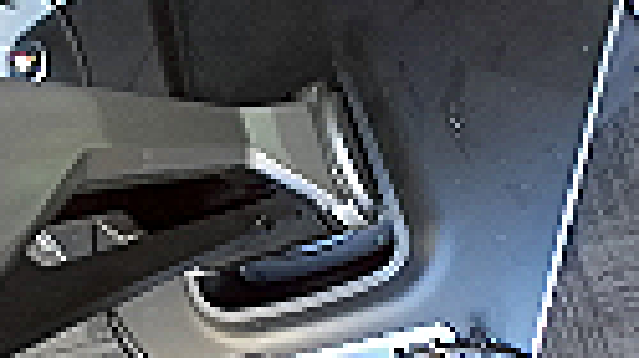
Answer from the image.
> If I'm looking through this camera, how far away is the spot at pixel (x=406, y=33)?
39.2 cm
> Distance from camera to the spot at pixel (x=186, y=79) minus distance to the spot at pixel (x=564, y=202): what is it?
15.2 cm
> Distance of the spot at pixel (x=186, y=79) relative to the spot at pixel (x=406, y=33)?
25.0 cm
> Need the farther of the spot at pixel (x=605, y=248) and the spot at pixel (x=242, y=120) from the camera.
the spot at pixel (x=605, y=248)
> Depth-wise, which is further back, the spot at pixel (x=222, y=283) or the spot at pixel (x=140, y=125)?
the spot at pixel (x=222, y=283)
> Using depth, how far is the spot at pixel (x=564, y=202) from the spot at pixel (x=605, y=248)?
34.5 cm
